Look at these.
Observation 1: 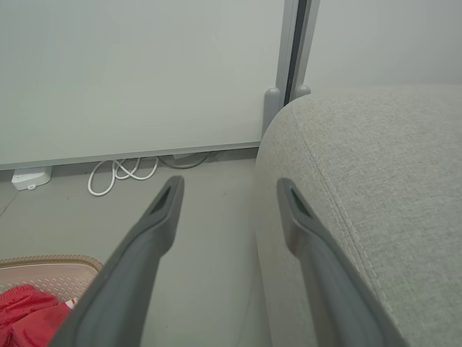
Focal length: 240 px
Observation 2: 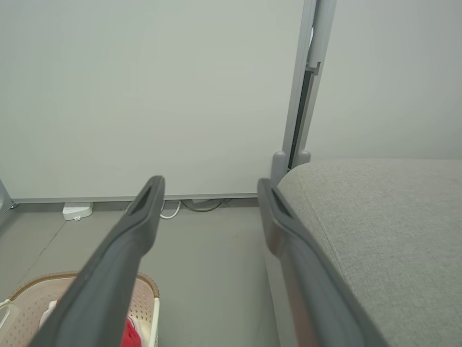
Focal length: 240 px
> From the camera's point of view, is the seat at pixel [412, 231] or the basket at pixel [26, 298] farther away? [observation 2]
the basket
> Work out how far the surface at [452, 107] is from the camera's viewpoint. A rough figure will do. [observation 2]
roughly 708 millimetres
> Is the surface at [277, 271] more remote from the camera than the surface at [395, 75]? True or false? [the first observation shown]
false
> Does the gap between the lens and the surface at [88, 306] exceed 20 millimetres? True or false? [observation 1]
true
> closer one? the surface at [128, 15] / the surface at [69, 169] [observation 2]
the surface at [128, 15]
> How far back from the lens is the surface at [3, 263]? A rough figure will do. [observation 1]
roughly 339 millimetres
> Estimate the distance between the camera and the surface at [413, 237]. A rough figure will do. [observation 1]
roughly 149 millimetres
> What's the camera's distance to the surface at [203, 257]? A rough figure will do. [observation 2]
roughly 684 millimetres
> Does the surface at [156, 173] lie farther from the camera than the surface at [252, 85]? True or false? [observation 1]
true
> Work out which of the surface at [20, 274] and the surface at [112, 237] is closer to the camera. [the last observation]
the surface at [112, 237]
